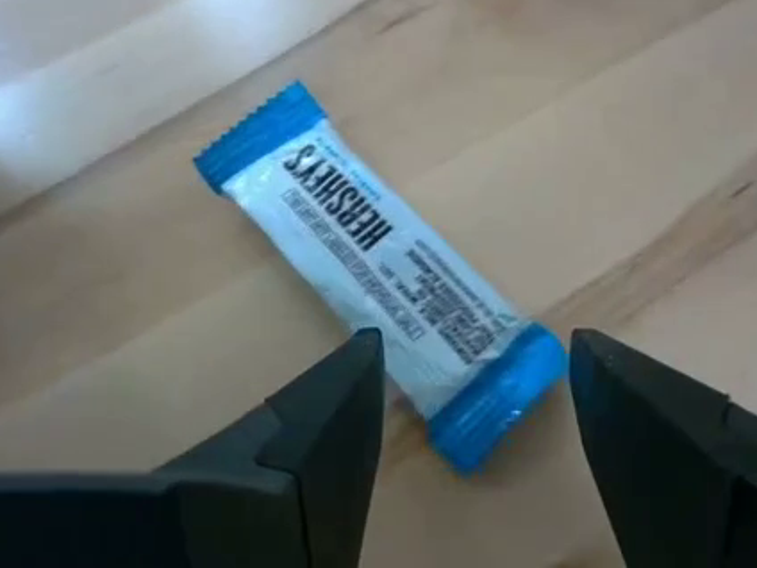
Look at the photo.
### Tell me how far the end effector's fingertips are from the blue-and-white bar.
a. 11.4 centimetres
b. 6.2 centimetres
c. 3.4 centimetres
c.

